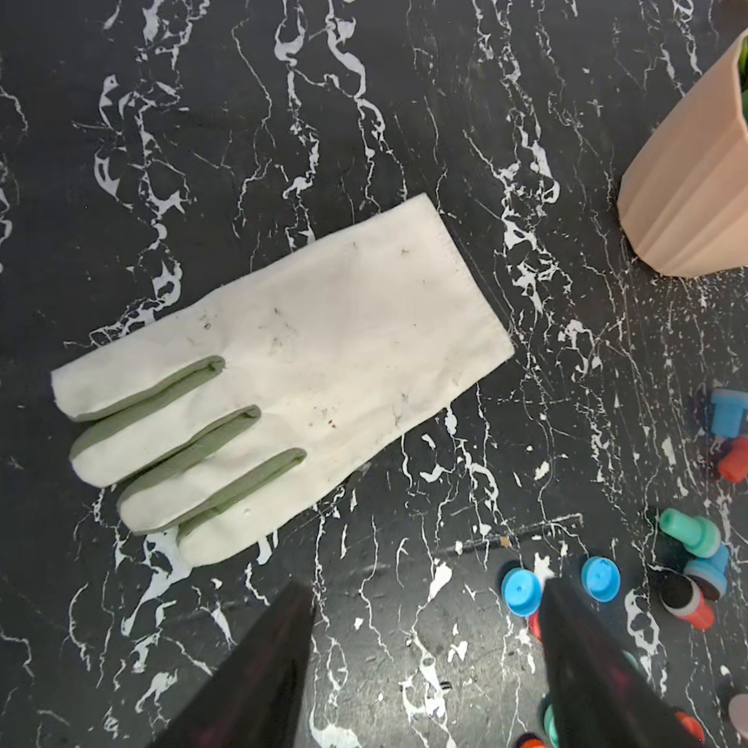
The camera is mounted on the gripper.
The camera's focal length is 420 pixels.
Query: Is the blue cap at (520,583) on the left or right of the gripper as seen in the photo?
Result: right
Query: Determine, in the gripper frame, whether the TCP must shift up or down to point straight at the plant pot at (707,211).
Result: up
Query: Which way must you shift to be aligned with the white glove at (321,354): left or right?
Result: left
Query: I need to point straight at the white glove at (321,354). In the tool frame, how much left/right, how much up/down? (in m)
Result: left: 0.069 m, down: 0.026 m
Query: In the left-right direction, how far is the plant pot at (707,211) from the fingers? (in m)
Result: right: 0.180 m
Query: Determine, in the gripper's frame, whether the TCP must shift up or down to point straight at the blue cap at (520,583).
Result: down
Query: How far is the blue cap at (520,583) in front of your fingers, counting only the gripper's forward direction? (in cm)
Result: 12.5 cm
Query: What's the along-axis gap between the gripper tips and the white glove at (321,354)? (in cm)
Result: 17.7 cm
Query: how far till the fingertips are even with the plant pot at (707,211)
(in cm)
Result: 22.1 cm
